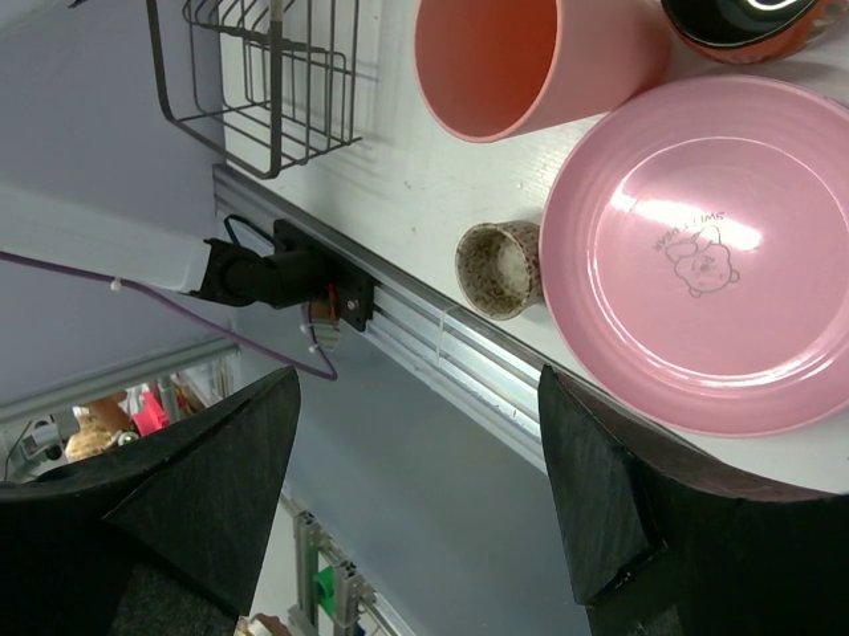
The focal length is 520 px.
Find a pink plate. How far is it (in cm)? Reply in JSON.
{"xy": [694, 241], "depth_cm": 30.5}
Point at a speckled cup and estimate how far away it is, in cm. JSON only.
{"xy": [499, 281], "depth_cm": 42.1}
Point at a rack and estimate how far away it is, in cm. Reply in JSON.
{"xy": [272, 36], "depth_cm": 37.1}
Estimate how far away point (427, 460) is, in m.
0.574
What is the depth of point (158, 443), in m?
0.089
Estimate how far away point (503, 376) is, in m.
0.455
